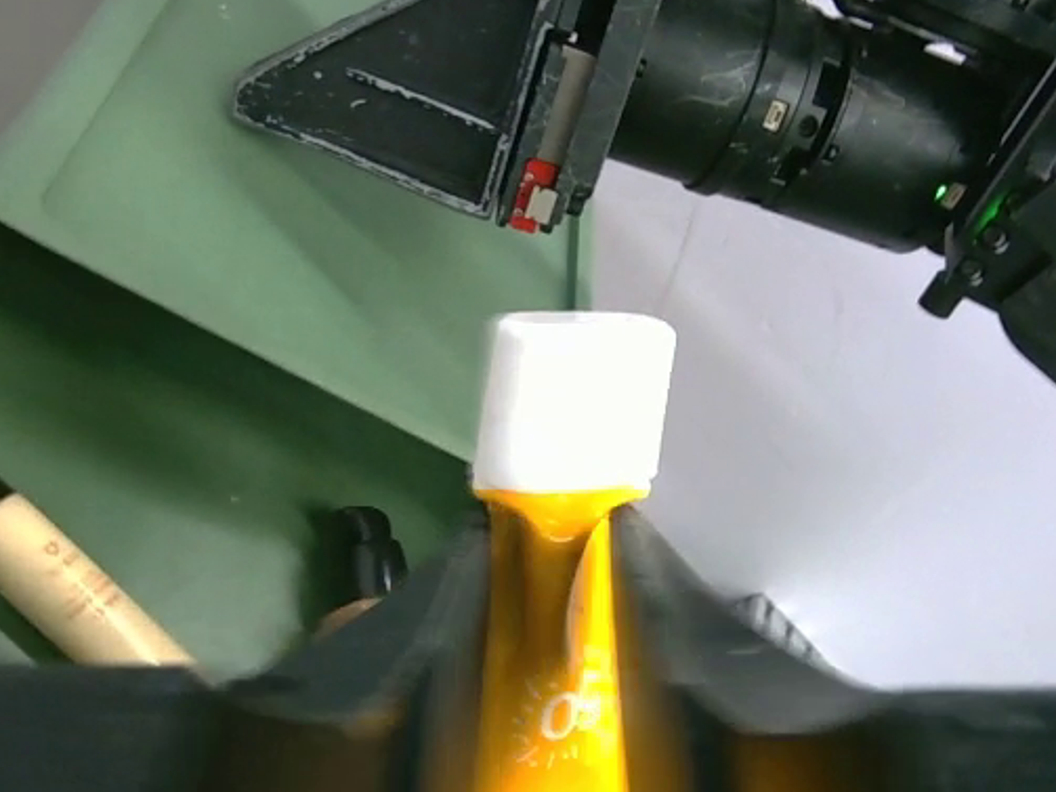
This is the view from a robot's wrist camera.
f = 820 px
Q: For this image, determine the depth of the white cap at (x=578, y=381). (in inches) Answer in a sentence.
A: The range from the camera to the white cap at (x=578, y=381) is 5 in.
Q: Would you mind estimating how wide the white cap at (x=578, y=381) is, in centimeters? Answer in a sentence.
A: The real-world width of the white cap at (x=578, y=381) is close to 3 cm.
